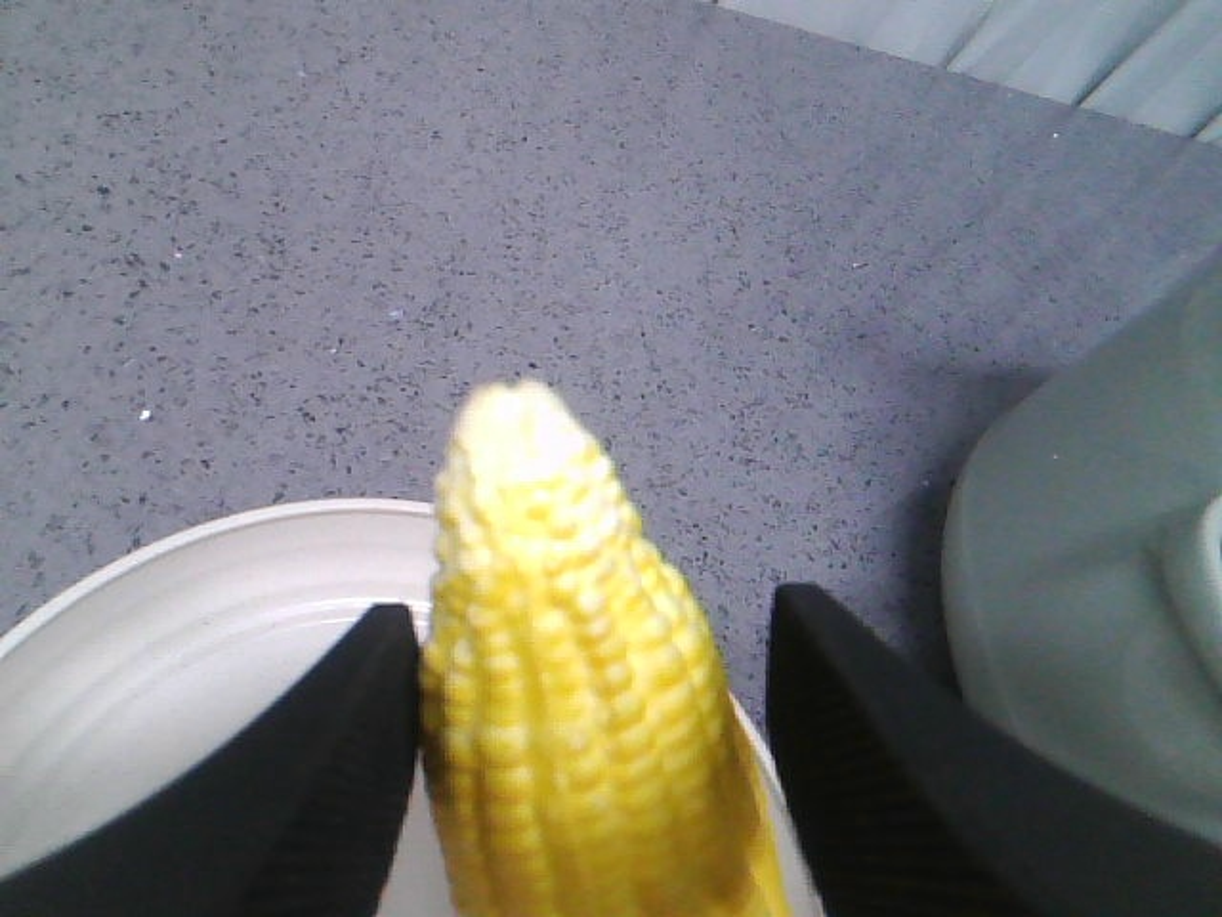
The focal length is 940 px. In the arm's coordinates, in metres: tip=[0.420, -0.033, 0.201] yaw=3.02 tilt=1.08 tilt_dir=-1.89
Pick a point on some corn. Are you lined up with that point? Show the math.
Corn: at (596, 791)
Spot straight below the gripper: (591, 653)
Gap right in the picture ≈ -0.001 m
Gap up in the picture ≈ -0.017 m
Picture right, in the arm's axes = (cos(yaw), sin(yaw)) = (cos(3.02), sin(3.02)) = (-0.993, 0.121)
Picture up, in the arm's axes = (-sin(yaw), cos(yaw)) = (-0.121, -0.993)
Move = gap right × picture right + gap up × picture up = -0.001 × (-0.993, 0.121) + (-0.017) × (-0.121, -0.993) = (0.003, 0.017) m
New position = tip + move = (0.420, -0.033) + (0.003, 0.017) = (0.423, -0.016) m
Length of the move = √(0.003² + 0.017²) = 0.017 m
Lined up (within 0.02 m)? 0.017 < 0.02, so yes
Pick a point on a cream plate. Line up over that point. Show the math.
Cream plate: at (210, 619)
Spot straight below the gripper: (591, 653)
Gap right in the picture ≈ -0.048 m
Gap up in the picture ≈ 0.046 m
Picture right, in the arm's axes = (cos(yaw), sin(yaw)) = (cos(3.02), sin(3.02)) = (-0.993, 0.121)
Picture up, in the arm's axes = (-sin(yaw), cos(yaw)) = (-0.121, -0.993)
Move = gap right × picture right + gap up × picture up = -0.048 × (-0.993, 0.121) + 0.046 × (-0.121, -0.993) = (0.042, -0.051) m
New position = tip + move = (0.420, -0.033) + (0.042, -0.051) = (0.462, -0.084) m
Length of the move = √(0.042² + (-0.051)²) = 0.066 m
Lined up already (within 0.02 m)? 0.066 ≥ 0.02, so no
